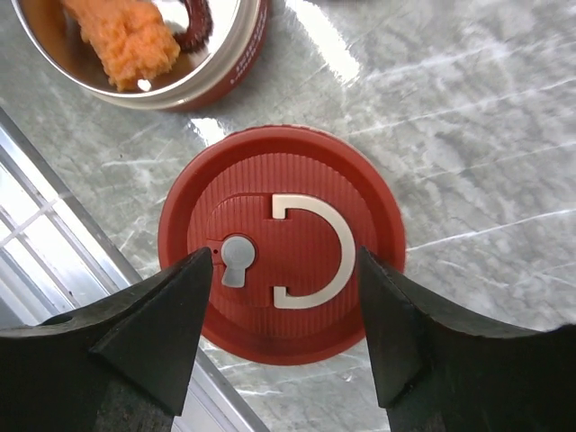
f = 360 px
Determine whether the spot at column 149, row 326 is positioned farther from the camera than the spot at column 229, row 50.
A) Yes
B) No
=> B
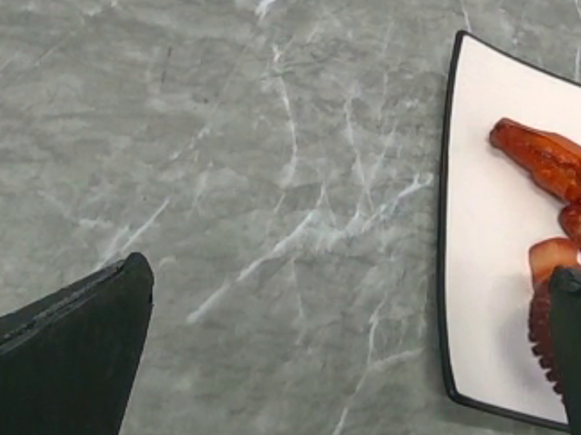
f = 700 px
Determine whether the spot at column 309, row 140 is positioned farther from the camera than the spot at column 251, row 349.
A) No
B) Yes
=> B
